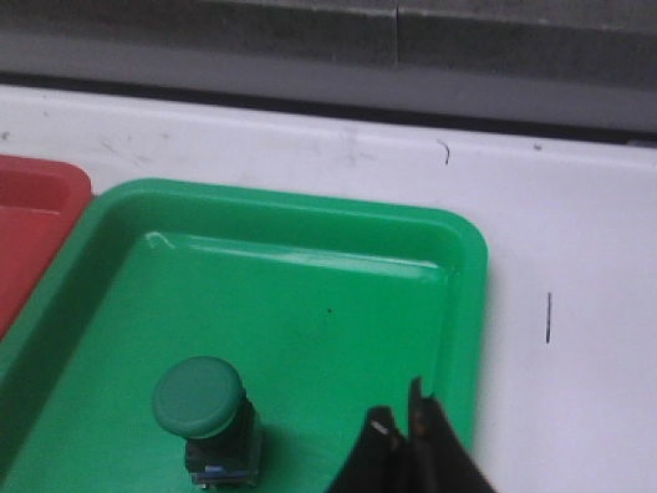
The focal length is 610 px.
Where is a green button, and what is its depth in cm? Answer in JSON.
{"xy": [197, 397], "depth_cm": 26.2}
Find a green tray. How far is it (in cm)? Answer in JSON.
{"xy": [332, 299], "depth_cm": 38.7}
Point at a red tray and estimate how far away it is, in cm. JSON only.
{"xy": [45, 193], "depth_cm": 42.6}
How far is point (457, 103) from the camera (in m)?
0.48
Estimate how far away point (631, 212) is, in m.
0.43
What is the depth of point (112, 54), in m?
0.49
